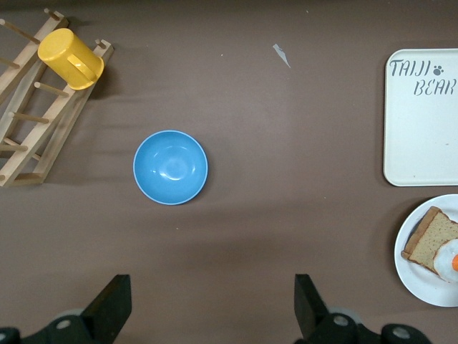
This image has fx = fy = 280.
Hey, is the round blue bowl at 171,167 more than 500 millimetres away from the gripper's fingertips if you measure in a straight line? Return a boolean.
False
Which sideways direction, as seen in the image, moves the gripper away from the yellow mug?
right
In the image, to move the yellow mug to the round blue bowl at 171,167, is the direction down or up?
down
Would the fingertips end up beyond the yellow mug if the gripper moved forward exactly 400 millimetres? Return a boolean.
True
